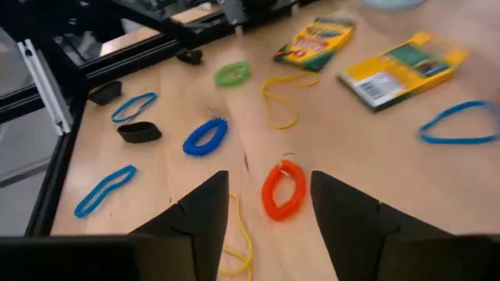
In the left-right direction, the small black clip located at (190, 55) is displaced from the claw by eleven centimetres left.
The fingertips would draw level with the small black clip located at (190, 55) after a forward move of thirty-five centimetres.
